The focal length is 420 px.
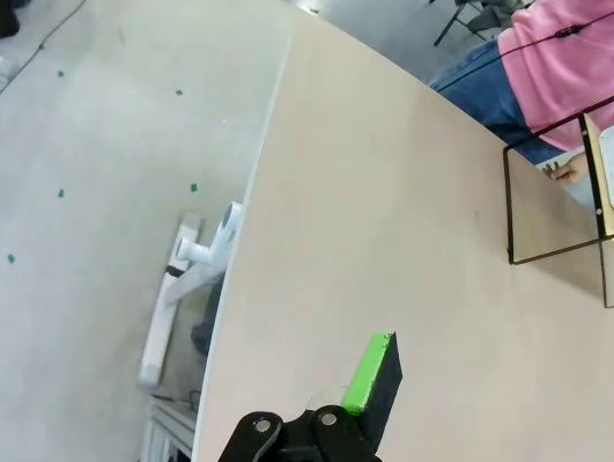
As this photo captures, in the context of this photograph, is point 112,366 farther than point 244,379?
Yes

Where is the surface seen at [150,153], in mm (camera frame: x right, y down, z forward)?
(-474, -234, 1191)

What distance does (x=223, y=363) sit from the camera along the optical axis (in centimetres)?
34.5

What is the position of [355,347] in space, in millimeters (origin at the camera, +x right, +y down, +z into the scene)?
(53, 131, 453)

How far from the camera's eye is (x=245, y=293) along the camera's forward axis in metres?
0.387

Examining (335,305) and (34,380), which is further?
(34,380)

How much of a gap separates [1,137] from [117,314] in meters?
0.590

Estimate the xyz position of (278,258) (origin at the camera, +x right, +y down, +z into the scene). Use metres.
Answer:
(-0.030, 0.028, 0.427)

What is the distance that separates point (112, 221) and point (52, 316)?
0.307 m

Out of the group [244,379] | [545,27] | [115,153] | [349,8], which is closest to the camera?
[244,379]

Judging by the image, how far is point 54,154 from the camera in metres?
1.002

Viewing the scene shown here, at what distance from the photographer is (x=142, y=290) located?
106.3 centimetres

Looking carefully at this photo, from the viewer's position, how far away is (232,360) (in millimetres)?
353

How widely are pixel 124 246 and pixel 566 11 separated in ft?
3.951

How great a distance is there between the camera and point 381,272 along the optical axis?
51.3 centimetres

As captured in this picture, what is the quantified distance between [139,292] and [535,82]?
1.085m

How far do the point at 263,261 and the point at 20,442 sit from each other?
2.815 feet

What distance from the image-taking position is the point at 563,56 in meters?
0.690

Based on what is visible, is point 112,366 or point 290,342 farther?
point 112,366

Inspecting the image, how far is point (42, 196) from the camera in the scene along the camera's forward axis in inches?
37.54

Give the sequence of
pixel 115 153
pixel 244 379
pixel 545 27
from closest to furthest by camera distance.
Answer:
pixel 244 379 → pixel 545 27 → pixel 115 153

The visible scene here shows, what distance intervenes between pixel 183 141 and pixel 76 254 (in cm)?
49.5

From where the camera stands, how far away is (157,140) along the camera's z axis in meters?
1.214
